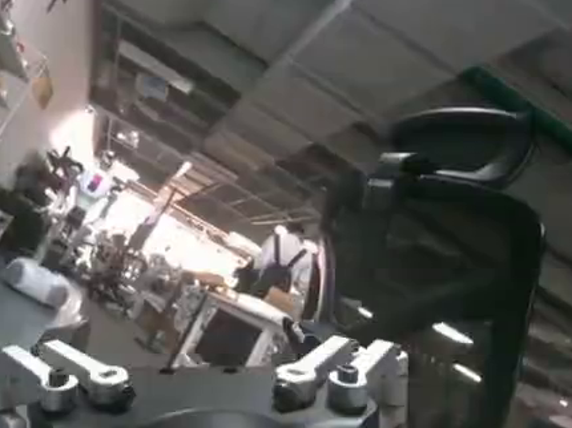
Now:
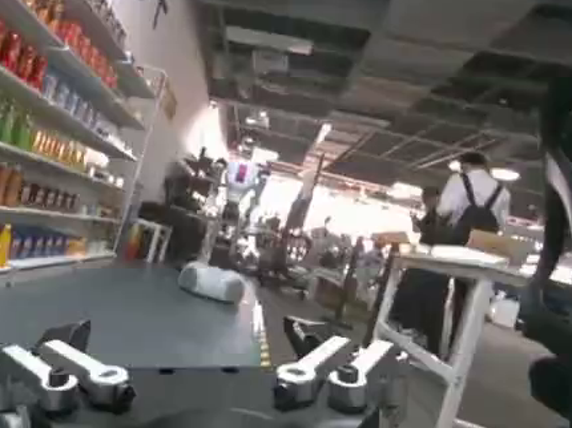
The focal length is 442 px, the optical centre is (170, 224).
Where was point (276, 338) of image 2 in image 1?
hidden
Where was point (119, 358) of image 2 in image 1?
out of view
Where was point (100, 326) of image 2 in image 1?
out of view
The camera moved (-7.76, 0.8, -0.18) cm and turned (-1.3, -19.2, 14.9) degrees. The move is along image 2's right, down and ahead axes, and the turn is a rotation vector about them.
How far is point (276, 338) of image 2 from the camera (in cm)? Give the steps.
In image 1: hidden, so can't triangulate
Estimated depth ~ 329.7 cm
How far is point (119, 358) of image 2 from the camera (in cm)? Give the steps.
In image 1: out of view, so can't triangulate
Estimated depth ~ 187.1 cm
